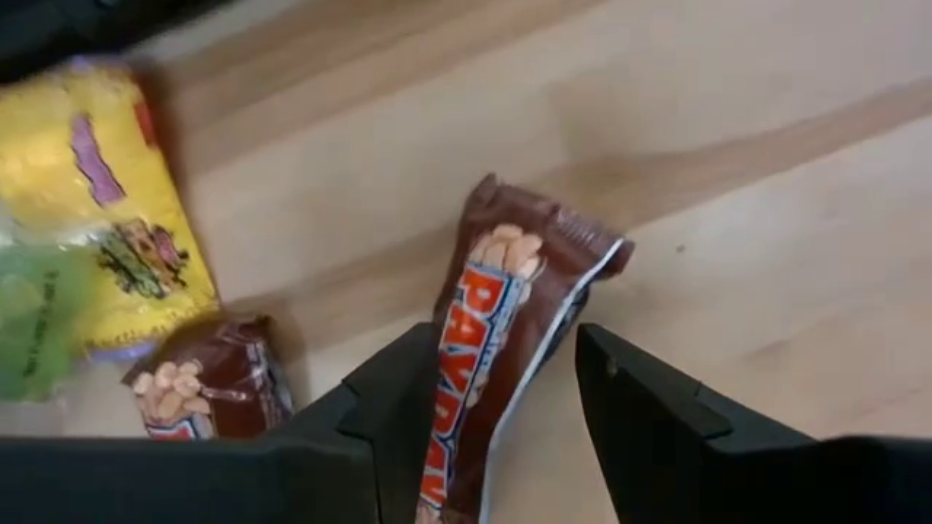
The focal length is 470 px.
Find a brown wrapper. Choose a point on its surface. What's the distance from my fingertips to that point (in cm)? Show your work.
Where the fingertips would meet: pixel (512, 348), depth ≈ 11.0 cm
Brown wrapper: pixel (208, 383), depth ≈ 11.8 cm
Ahead = object depth - fingertip depth = 11.8 - 11.0 = 0.8 cm
Right of the fingertips ≈ -7.6 cm
Down from the fingertips ≈ 1.1 cm
Straight-line distance = √(ahead² + right² + down²) = √(0.8² + (-7.6)² + 1.1²) = 7.7 cm
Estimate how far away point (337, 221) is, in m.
0.125
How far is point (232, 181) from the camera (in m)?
0.125
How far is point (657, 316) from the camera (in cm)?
12.6
